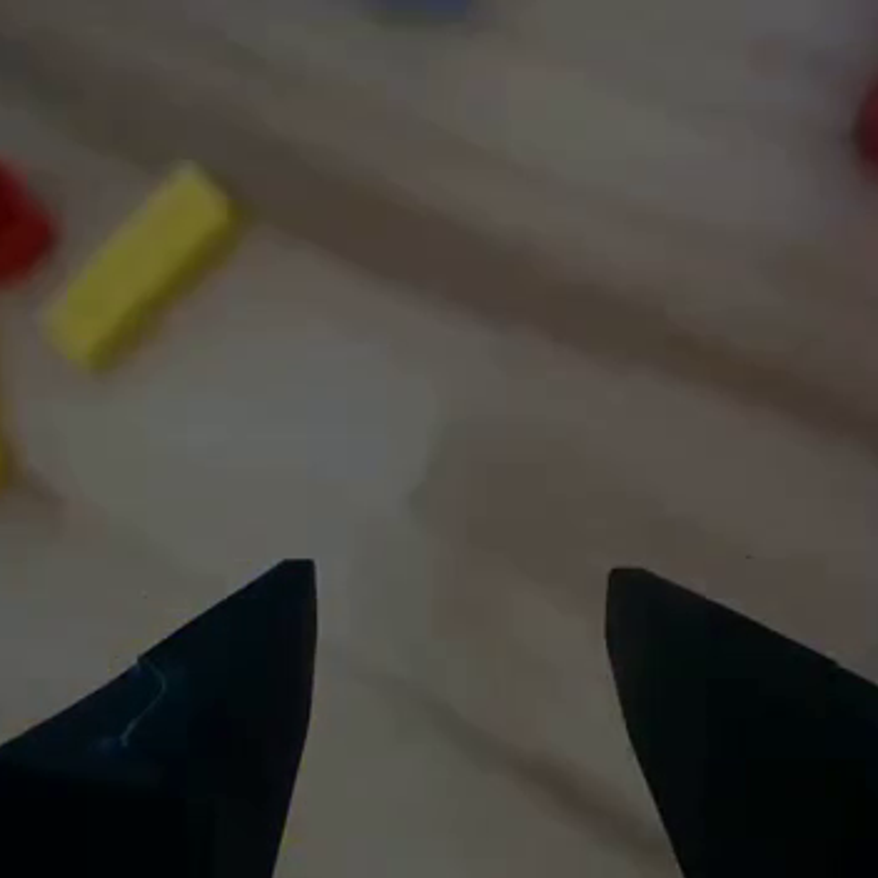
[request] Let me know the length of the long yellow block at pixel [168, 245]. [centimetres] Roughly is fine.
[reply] 7
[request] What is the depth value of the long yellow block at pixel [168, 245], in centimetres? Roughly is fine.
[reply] 26
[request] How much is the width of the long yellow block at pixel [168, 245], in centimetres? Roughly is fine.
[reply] 3
